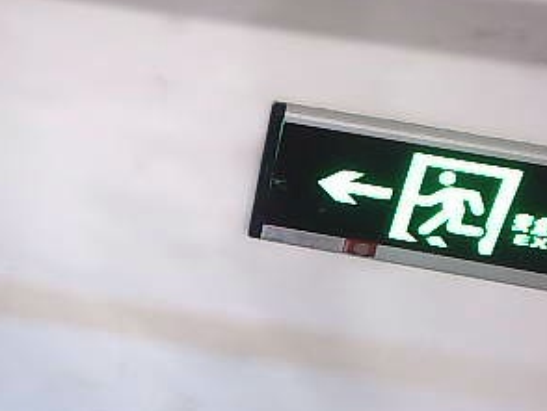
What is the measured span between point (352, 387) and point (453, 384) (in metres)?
0.104

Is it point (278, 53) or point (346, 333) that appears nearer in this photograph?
point (278, 53)

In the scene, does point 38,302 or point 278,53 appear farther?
point 38,302

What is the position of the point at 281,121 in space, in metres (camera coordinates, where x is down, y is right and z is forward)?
(-0.073, 0.007, 0.732)

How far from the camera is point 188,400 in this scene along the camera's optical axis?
963mm

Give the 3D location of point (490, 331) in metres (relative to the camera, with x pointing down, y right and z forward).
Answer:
(0.125, 0.214, 0.869)

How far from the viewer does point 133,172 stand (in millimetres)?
770

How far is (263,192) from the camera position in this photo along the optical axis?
782 millimetres

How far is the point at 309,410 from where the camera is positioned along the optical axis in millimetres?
960

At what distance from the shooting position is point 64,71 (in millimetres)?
705

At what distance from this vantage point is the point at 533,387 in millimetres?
915

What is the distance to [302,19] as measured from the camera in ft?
2.194

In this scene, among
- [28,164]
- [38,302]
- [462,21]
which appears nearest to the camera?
[462,21]

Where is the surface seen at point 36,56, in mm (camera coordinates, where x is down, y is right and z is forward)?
(-126, -200, 698)

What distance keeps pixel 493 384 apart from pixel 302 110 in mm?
385

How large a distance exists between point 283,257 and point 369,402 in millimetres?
226

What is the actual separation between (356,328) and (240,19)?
0.360 m

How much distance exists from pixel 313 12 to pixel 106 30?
0.553 ft

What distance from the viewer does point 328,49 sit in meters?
0.685

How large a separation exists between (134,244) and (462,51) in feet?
1.173

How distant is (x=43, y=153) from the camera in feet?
2.495

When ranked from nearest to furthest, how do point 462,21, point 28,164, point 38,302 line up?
1. point 462,21
2. point 28,164
3. point 38,302
